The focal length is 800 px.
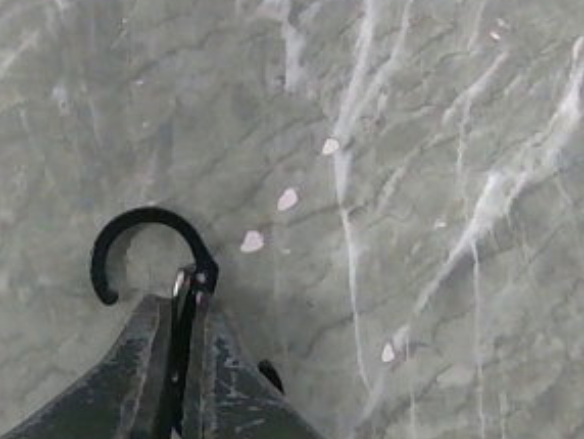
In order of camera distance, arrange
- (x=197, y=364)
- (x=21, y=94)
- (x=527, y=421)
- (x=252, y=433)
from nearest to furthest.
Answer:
(x=252, y=433)
(x=197, y=364)
(x=21, y=94)
(x=527, y=421)

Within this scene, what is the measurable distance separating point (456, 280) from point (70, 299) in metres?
0.077

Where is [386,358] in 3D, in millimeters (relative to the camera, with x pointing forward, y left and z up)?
(162, -19, -28)

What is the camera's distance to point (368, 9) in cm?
15.9

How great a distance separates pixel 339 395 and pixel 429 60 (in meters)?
0.069

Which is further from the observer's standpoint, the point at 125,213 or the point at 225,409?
the point at 125,213

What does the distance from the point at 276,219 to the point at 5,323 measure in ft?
0.184

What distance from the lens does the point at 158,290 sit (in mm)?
154

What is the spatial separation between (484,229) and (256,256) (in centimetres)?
4.7

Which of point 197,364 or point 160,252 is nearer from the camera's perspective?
point 197,364

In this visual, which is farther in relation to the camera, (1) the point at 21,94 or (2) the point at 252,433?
(1) the point at 21,94

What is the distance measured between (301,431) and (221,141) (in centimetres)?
8.0

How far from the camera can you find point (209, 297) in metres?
0.140

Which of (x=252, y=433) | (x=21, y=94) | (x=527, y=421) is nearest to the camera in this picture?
(x=252, y=433)

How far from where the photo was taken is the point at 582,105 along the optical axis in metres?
0.168

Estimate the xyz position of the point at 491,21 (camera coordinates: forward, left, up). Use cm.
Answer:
(16.4, -3.9, 4.0)

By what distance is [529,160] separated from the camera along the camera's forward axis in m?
0.166

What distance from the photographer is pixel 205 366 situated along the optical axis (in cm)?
10.5

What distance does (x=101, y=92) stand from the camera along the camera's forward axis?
5.92 inches

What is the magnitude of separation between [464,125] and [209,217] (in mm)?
54

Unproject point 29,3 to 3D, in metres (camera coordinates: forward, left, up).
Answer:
(0.147, 0.050, 0.041)

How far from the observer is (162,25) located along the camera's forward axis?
152 millimetres

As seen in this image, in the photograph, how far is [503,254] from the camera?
16.6cm
